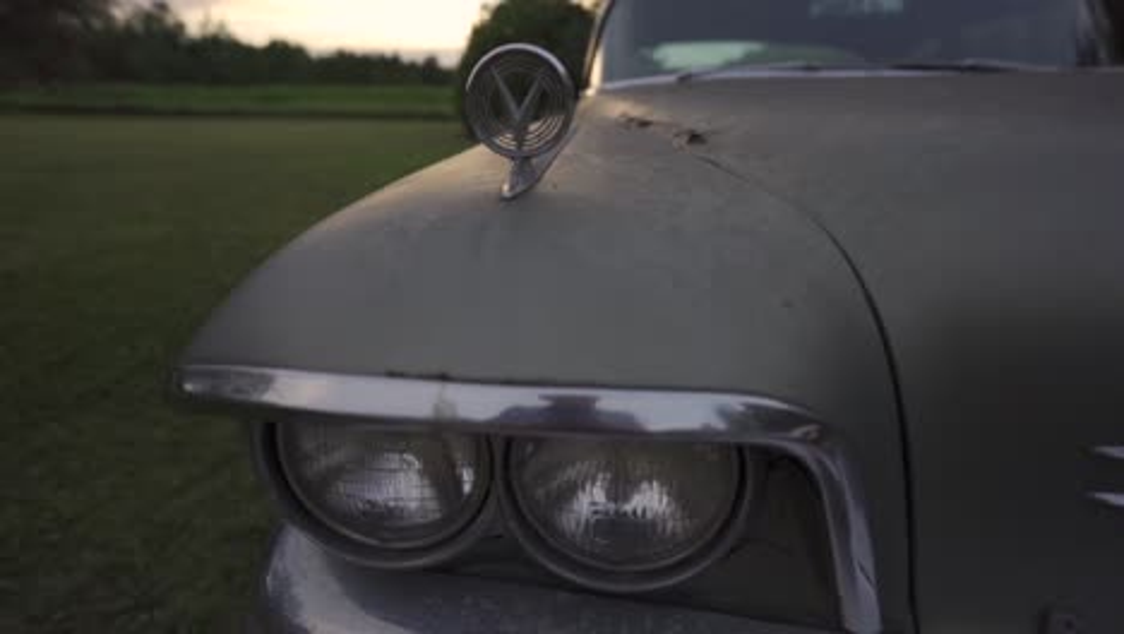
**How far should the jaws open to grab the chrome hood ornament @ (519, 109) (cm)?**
Approximately 7.9 centimeters.

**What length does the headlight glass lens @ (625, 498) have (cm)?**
Approximately 14.4 centimeters.

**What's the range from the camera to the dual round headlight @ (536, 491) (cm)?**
Approximately 103.2 centimeters.

